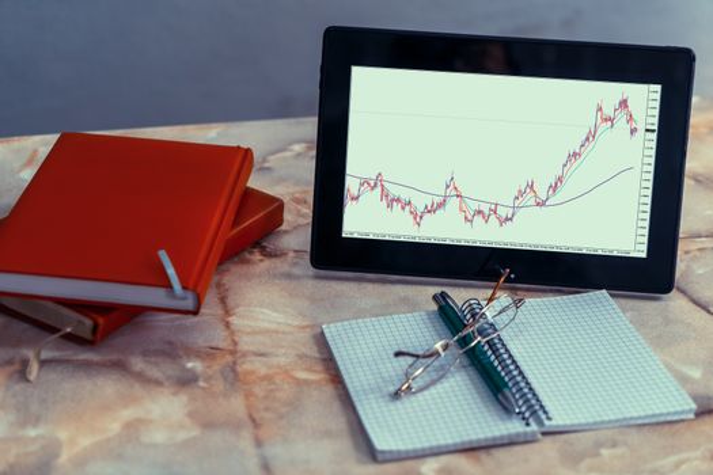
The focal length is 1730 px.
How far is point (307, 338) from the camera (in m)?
1.12
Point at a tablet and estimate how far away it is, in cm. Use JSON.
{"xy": [500, 158], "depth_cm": 115.9}
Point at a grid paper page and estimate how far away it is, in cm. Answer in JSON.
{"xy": [423, 410], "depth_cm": 104.3}
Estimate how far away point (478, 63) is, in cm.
114.7
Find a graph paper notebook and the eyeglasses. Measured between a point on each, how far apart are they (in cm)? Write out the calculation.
Graph paper notebook: pixel (543, 350), depth ~ 110.2 cm
Eyeglasses: pixel (456, 345), depth ~ 110.0 cm
Difference across the image ~ 5.6 cm
Depth difference = 110.2 - 110.0 = 0.2 cm
Distance = sqrt(difference across the image**2 + depth difference**2) = sqrt(5.6**2 + 0.2**2) = 5.6 cm
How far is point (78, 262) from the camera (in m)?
1.09
